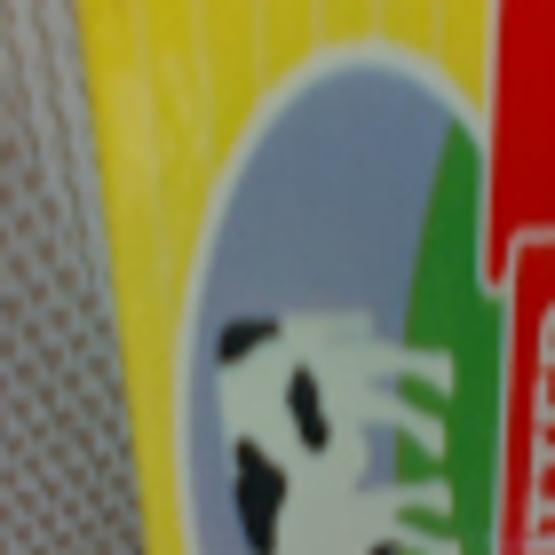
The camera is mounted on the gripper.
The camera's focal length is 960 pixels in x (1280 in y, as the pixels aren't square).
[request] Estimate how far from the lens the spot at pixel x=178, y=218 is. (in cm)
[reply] 6.3 centimeters
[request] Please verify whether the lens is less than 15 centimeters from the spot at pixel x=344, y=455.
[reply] Yes
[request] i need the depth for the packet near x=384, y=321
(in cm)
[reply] 6.6 centimeters
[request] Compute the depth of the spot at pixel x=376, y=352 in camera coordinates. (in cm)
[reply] 6.7 centimeters
